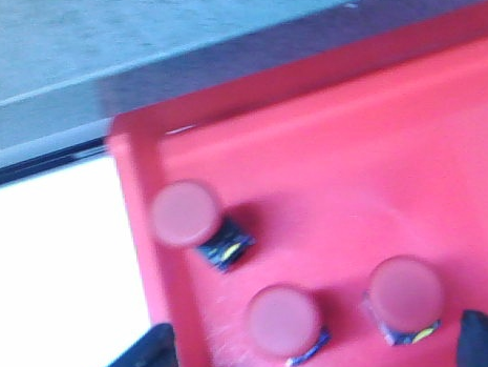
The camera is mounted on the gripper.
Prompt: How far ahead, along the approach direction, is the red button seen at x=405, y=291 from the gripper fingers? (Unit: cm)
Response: About 12.5 cm.

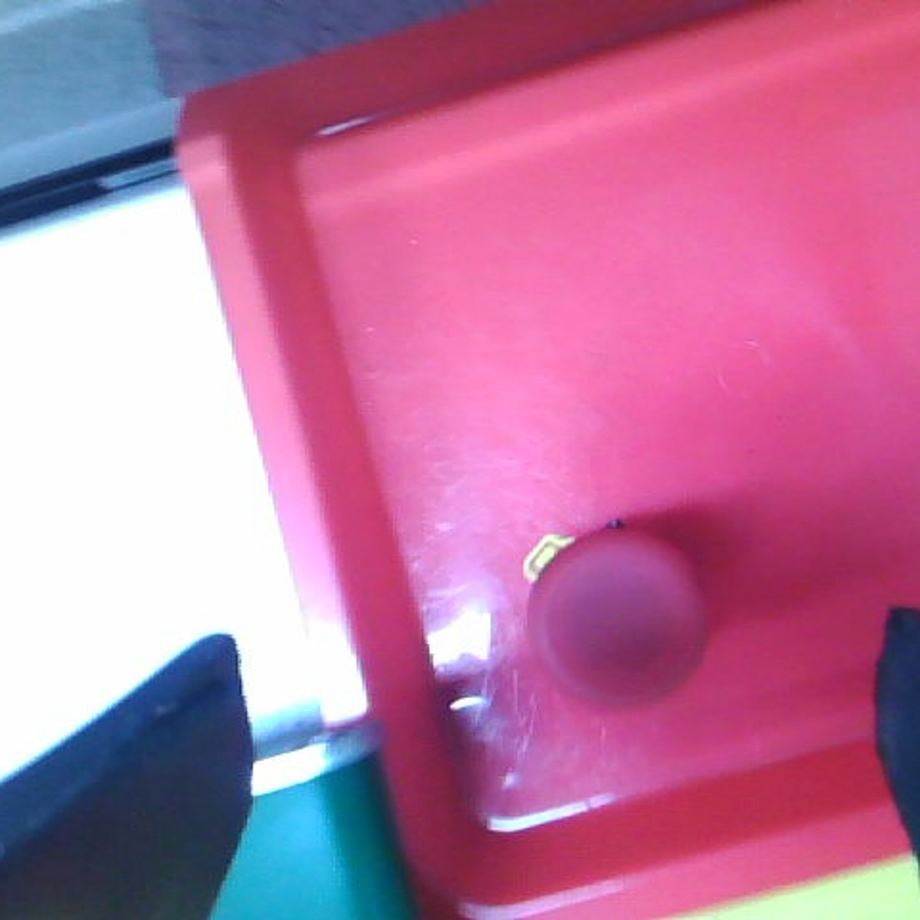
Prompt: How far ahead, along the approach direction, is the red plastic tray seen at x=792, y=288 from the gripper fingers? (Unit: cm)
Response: About 17.6 cm.

